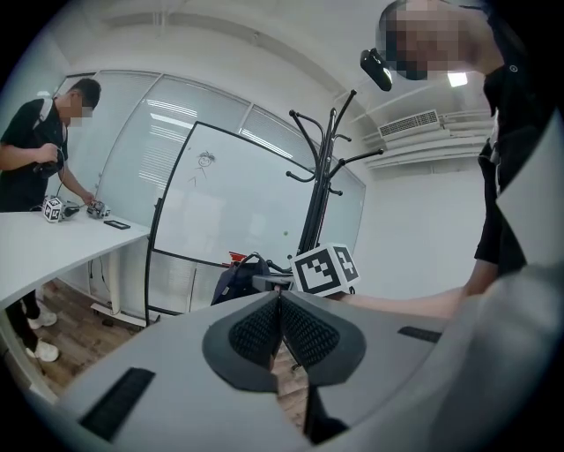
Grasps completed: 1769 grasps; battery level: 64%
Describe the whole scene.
Two people in dark tops are in a bright room with white walls, one standing at a white table on the left and the other close by on the right. A whiteboard with a small doodle and a black coat rack stand in the middle, with a dark bag near them. The gripper's dark jaws are in the foreground, and cubes with black-and-white markers are on both sides.

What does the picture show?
A fisheye view from a gripper in a white room, with two people, a whiteboard, a black coat rack and cubes with black-and-white markers.

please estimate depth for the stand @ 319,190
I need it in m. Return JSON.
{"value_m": 0.431}

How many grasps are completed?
1769 grasps

